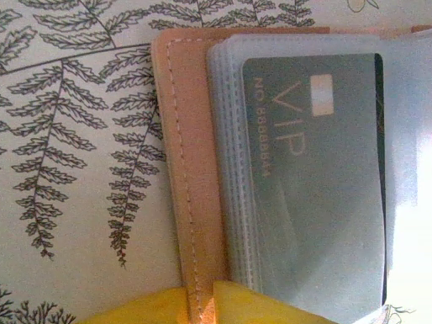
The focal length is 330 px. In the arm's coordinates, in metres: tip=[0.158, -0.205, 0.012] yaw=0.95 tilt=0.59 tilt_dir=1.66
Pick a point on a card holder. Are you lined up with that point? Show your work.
Card holder: pixel (189, 145)
Where the gripper would land: (198, 298)
Gap right in the picture ≈ -0.005 m
Gap up in the picture ≈ 0.045 m
Picture right, in the arm's axes = (cos(yaw), sin(yaw)) = (cos(0.95), sin(0.95)) = (0.582, 0.813)
Picture up, in the arm's axes = (-sin(yaw), cos(yaw)) = (-0.813, 0.582)
Move = gap right * picture right + gap up * picture up = -0.005 * (0.582, 0.813) + 0.045 * (-0.813, 0.582) = (-0.039, 0.022) m
Goal = tip + move = (0.158, -0.205) + (-0.039, 0.022) = (0.119, -0.183) m
Length of the move = sqrt((-0.039)^2 + 0.022^2) = 0.045 m
Lined up (within 0.02 m)? 0.045 >= 0.02, so no
